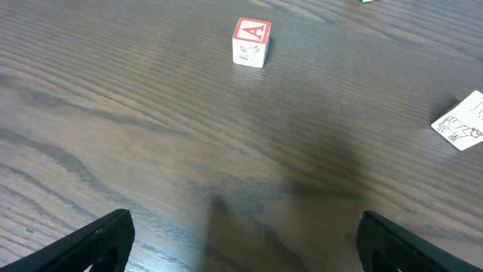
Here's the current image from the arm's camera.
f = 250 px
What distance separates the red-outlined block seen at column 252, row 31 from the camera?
The camera is 8.7 in from the red-outlined block seen at column 252, row 31.
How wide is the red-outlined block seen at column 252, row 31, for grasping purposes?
My estimate is 1.2 in.
